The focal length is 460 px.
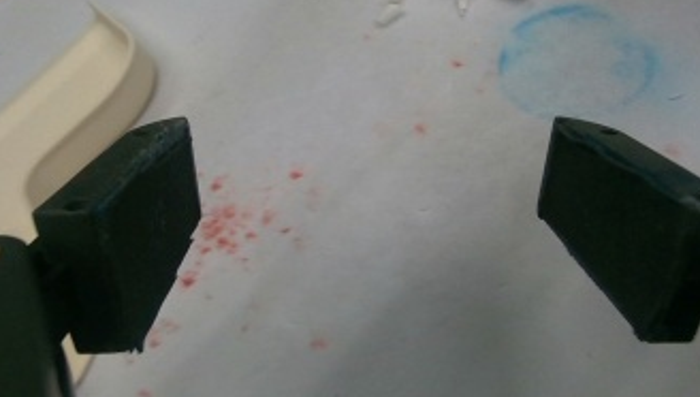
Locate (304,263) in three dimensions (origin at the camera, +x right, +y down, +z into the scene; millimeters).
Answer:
(-14, 20, 146)

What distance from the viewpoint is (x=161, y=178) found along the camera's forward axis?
0.280ft

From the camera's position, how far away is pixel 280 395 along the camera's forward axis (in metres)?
0.130

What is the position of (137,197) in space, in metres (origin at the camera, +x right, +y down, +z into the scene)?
(-0.036, 0.000, 0.078)

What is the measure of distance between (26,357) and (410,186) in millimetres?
112

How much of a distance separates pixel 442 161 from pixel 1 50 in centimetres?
30.9

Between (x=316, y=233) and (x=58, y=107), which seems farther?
(x=58, y=107)

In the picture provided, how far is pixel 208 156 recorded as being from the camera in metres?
0.182

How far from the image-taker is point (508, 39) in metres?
0.161

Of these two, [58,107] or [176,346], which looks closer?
[176,346]

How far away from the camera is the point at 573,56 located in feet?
0.488

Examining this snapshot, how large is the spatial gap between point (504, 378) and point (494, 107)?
0.268 feet

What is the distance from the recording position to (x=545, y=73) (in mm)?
149

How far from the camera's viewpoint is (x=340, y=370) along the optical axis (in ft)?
0.419

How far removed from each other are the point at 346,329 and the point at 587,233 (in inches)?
2.97

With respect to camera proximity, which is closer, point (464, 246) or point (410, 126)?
point (464, 246)

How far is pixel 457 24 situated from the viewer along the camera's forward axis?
172mm

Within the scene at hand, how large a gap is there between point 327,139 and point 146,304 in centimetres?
9.8

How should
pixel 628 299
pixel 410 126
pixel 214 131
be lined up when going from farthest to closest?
pixel 214 131 → pixel 410 126 → pixel 628 299

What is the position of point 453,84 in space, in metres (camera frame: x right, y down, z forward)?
(0.036, -0.040, 0.160)

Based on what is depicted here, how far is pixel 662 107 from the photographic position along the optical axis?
0.131m

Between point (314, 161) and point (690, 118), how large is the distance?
0.113 metres

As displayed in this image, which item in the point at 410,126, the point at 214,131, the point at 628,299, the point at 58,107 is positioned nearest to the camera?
the point at 628,299
